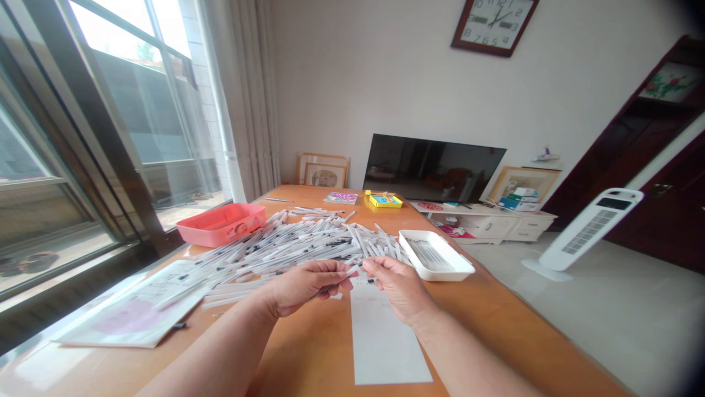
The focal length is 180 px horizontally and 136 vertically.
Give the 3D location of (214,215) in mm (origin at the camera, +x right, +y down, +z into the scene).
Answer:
(-451, 49, 570)

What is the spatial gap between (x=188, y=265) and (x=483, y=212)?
235.9 centimetres

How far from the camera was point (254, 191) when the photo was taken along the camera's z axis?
1.20 metres

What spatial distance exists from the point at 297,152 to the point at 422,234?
1.60 metres

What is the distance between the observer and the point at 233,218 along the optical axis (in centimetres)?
61.9

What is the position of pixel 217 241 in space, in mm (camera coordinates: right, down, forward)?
(-354, 131, 455)

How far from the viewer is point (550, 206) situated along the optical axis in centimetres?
232.7

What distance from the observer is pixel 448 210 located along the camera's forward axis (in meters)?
1.86

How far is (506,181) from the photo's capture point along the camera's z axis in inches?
88.22

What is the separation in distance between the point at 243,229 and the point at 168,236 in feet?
2.33

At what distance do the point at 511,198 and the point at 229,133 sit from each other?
2887mm

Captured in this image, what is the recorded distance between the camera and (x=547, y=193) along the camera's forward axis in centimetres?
230.8

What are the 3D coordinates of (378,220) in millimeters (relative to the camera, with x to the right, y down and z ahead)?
(103, 94, 749)

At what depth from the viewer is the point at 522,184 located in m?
2.35

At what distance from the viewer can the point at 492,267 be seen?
1767mm

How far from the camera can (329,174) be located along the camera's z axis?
5.943 feet
